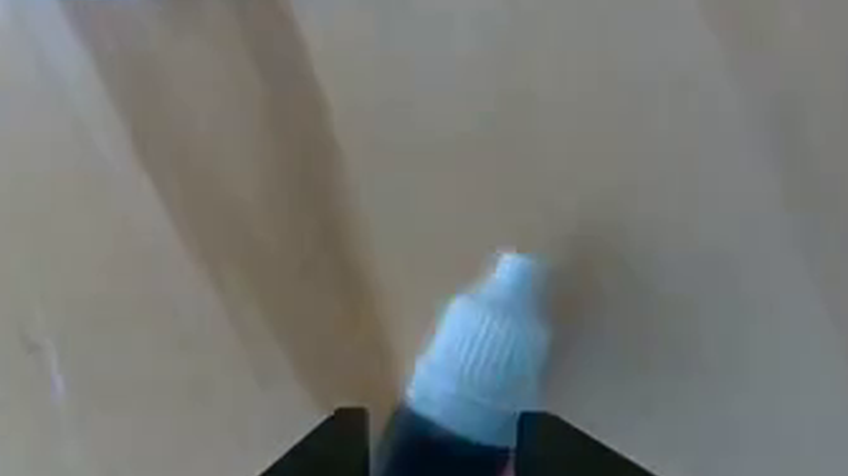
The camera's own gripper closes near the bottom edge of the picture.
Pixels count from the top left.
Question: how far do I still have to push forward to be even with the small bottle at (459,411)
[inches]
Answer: about 0.3 in

